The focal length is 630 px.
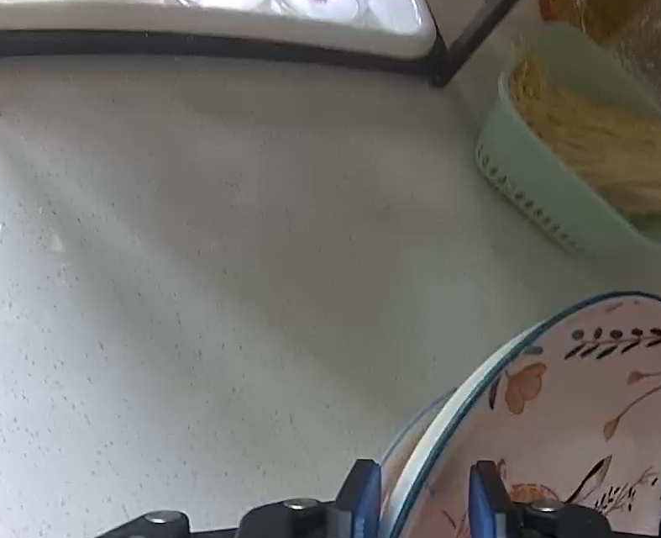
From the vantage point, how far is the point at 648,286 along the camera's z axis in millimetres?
388

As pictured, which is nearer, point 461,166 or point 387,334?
point 387,334

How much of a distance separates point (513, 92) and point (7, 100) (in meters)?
0.257

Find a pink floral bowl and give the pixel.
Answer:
[606, 406]

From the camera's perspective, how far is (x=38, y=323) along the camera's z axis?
233mm

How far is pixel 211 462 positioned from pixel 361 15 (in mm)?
263

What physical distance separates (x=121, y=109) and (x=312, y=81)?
0.358 feet

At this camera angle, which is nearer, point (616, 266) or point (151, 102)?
point (151, 102)

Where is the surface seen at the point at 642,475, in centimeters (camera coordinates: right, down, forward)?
(11.4, 7.5, 20.4)

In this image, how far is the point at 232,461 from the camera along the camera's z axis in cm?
23.9

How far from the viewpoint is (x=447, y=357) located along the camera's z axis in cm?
30.0

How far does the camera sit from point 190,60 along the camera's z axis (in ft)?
1.048

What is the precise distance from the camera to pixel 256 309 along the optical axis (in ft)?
0.893

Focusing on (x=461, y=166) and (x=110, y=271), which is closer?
(x=110, y=271)

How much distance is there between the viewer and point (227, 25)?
1.030ft

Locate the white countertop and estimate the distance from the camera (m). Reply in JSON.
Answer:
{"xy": [179, 263], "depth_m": 0.267}

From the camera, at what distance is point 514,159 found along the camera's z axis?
323 mm

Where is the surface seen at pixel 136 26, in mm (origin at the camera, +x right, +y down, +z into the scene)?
(-101, -123, 296)

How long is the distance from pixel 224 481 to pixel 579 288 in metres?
0.239
